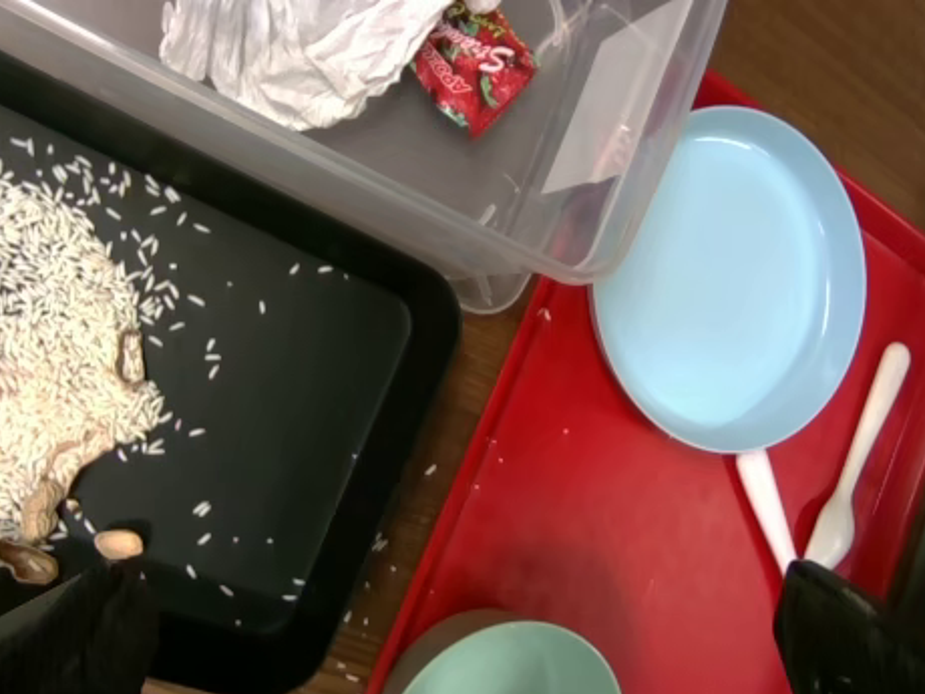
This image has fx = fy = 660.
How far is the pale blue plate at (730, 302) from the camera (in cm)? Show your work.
True size ≈ 18.2 cm
Opposite edges: (664, 428), (819, 151)
Size in pixels = √((819 - 664)² + (428 - 151)²) = 317 px
Depth = focal length · true size / size in pixels = 660 · 18.2 / 317 = 37.9 cm
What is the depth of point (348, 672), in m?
0.306
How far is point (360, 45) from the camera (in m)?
0.270
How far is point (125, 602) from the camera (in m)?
0.088
